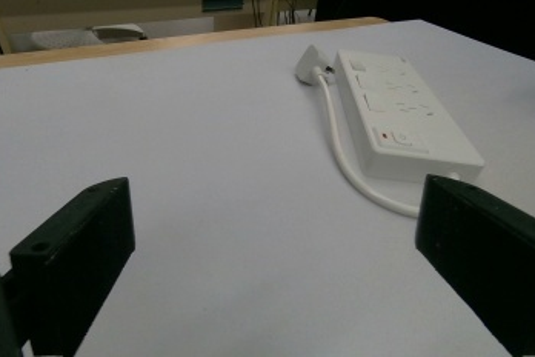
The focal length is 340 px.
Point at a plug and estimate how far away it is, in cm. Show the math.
Position in the image: (314, 60)
Endpoints: (300, 80), (324, 56)
Size in pixels = √((324 - 300)² + (80 - 56)²) = 34 px
Real size ≈ 3.6 cm
Distance = focal length × real size / size in pixels = 340 × 3.6 / 34 = 36.0 cm
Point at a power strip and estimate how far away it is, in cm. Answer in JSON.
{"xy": [411, 142], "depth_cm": 26.1}
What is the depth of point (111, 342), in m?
0.155
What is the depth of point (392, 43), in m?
0.522
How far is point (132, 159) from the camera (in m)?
0.257
